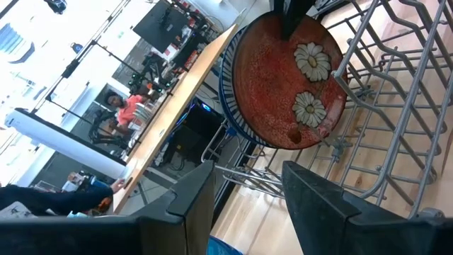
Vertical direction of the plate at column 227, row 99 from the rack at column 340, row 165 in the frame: up
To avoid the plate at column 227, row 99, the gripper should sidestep right.
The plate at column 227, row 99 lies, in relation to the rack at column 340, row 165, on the left side of it in the image.
